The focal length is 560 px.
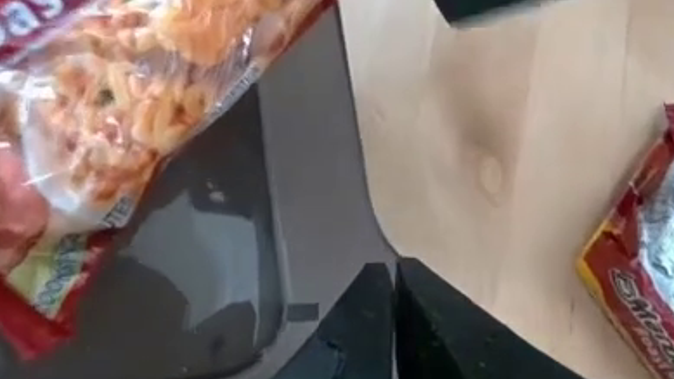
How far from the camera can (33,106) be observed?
0.108 meters

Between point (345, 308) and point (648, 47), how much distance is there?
0.250m

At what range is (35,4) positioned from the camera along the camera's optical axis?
10.8 centimetres

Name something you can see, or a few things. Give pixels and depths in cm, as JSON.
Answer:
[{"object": "red roast beef packet", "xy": [75, 97], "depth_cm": 10.9}]

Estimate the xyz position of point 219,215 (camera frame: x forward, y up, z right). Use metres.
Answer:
(0.175, -0.008, -0.037)

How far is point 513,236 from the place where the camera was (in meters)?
0.212

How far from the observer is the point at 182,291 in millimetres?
165

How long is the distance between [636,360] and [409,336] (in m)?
0.177

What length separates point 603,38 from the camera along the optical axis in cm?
25.7

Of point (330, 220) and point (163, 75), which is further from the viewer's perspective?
point (330, 220)

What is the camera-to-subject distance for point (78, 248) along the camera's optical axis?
114 millimetres

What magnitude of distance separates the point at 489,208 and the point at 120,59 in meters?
0.145

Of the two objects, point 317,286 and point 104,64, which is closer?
point 104,64

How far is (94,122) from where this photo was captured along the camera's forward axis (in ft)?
0.362

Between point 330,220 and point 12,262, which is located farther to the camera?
point 330,220

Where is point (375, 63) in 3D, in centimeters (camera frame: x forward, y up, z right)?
(21.0, 4.7, 1.4)

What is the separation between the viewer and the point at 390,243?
0.632ft

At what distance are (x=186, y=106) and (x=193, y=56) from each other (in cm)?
1.1
